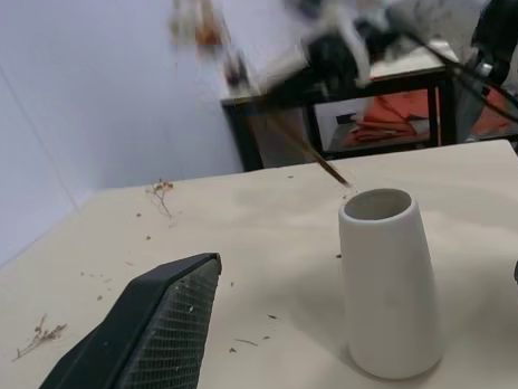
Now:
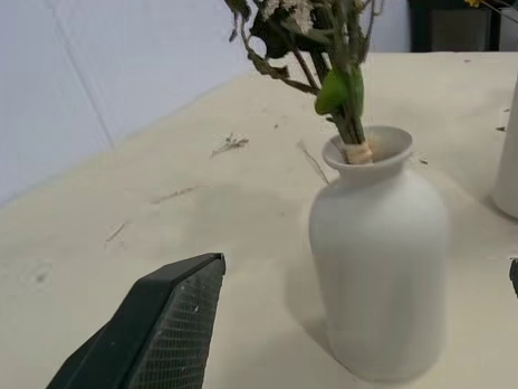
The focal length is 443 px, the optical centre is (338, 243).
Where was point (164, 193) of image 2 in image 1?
out of view
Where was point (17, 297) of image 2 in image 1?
out of view
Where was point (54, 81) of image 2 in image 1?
out of view
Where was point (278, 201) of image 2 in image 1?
out of view
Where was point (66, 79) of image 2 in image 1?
out of view
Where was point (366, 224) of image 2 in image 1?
out of view
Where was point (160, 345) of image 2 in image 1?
on the gripper
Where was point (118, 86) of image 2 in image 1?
out of view
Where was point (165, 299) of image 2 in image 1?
on the gripper
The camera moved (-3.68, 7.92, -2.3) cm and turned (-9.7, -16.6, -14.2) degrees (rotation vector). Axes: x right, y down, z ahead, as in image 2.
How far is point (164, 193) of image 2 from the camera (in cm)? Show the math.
Match in image 1: out of view, so can't triangulate
Estimated depth ≈ 49.1 cm
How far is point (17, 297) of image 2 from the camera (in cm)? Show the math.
Match in image 1: out of view, so can't triangulate
Estimated depth ≈ 36.4 cm
